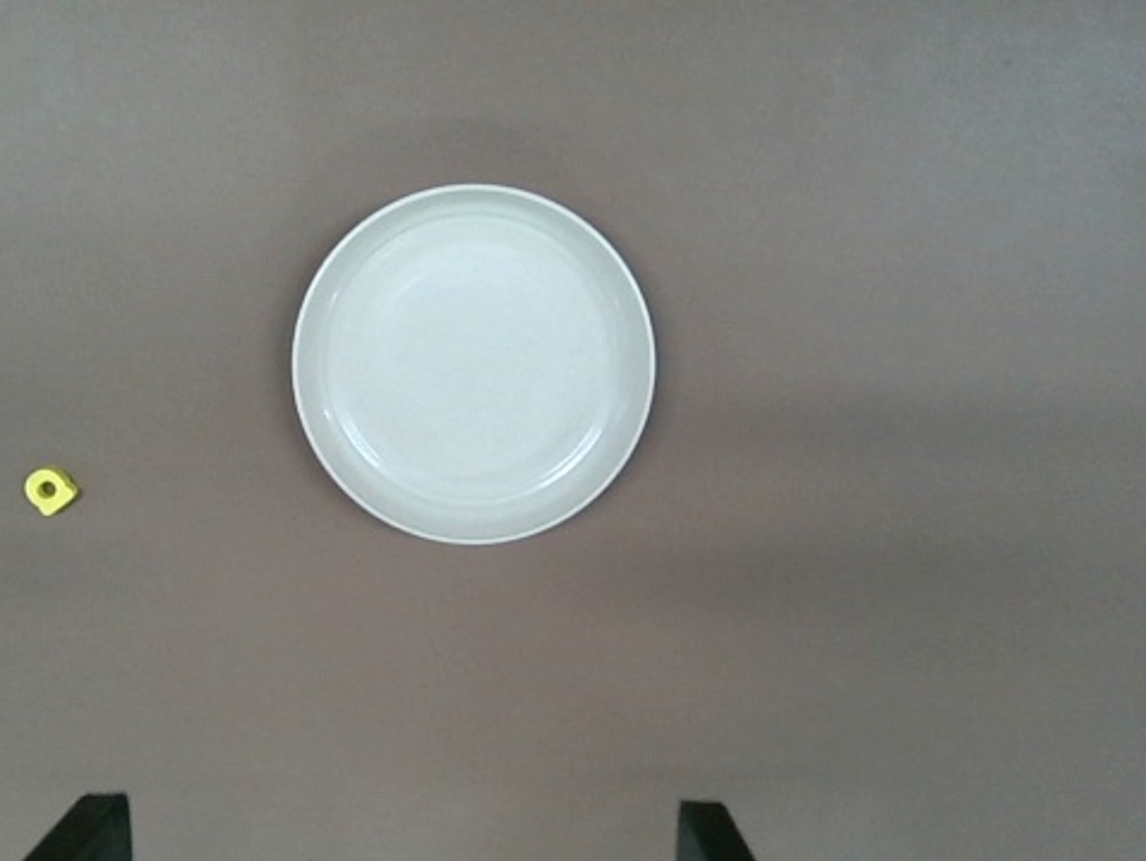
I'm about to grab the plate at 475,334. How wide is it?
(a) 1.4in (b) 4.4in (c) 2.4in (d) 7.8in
(d)
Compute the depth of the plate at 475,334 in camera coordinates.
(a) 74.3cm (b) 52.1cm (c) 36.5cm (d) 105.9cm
(b)
